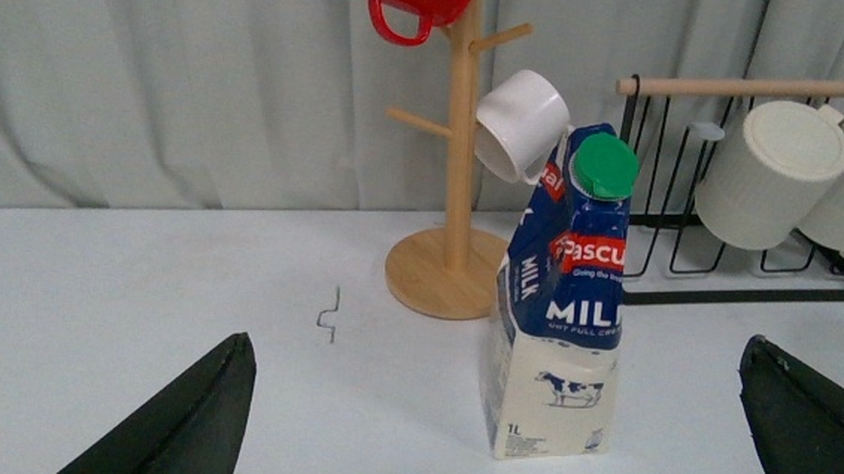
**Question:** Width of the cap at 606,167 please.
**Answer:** I'd say 2.9 cm.

